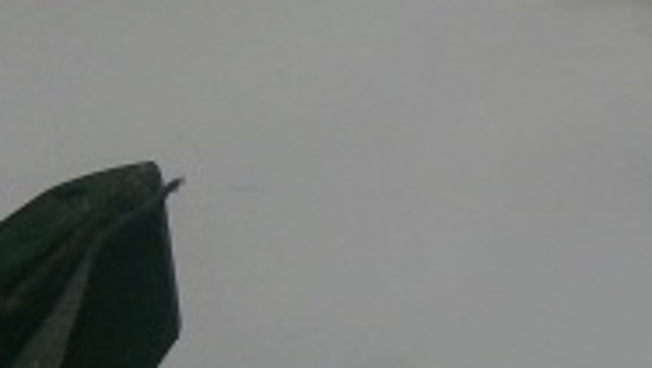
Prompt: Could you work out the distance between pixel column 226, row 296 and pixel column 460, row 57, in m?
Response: 0.15m

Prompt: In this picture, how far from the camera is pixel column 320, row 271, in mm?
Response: 217mm

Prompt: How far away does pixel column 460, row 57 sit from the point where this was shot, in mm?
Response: 305mm

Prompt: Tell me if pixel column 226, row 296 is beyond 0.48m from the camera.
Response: Nope

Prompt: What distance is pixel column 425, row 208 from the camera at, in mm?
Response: 234mm

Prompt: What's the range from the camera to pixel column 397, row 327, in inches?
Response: 8in

